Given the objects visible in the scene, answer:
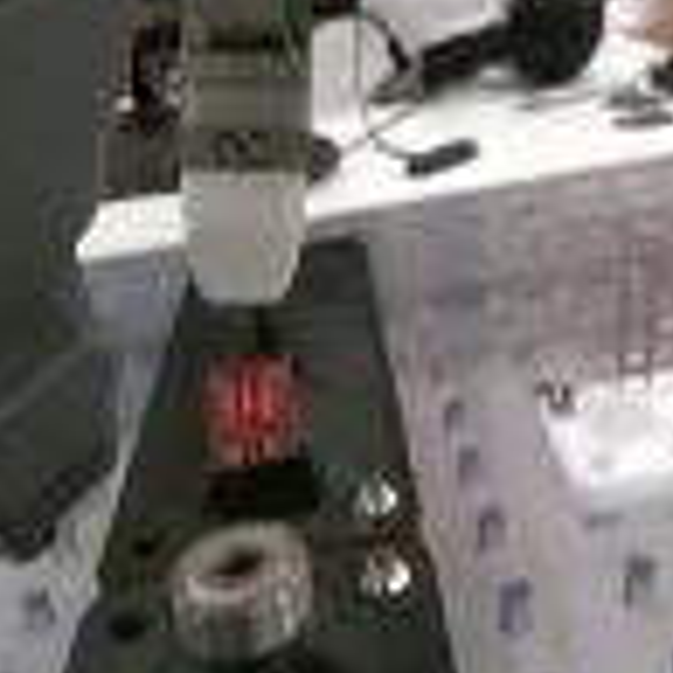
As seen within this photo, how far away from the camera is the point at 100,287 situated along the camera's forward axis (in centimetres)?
38.9

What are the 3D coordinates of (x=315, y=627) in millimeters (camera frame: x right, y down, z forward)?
(-3, 39, 172)

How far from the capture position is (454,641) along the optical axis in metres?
0.176

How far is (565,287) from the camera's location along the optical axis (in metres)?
0.315

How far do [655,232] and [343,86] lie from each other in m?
0.823

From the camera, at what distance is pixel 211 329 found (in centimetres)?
30.5

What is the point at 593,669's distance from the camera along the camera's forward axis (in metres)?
0.164

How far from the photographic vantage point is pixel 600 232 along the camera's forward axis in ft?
1.167

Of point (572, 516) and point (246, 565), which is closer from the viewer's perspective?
point (246, 565)

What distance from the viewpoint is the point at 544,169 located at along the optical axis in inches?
27.92

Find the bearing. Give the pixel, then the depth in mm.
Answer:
[239, 586], 156 mm

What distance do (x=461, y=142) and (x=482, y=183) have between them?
0.288 ft

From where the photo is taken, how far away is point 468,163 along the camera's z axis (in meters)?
0.762

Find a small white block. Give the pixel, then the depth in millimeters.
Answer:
(641, 440), 210 millimeters

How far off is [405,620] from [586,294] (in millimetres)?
161

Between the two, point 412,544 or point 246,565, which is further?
point 412,544

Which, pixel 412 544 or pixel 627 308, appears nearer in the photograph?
pixel 412 544

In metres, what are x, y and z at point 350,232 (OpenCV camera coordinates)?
(0.006, -0.033, 0.394)

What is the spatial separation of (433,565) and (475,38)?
0.896 m
